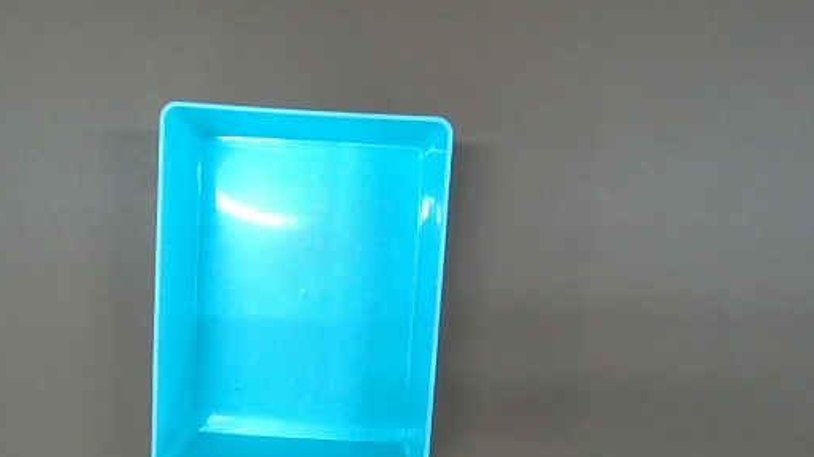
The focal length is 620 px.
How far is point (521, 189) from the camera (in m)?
0.612
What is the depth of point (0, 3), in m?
0.582
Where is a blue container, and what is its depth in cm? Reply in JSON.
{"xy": [305, 218], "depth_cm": 61.1}
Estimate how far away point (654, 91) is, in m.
0.604
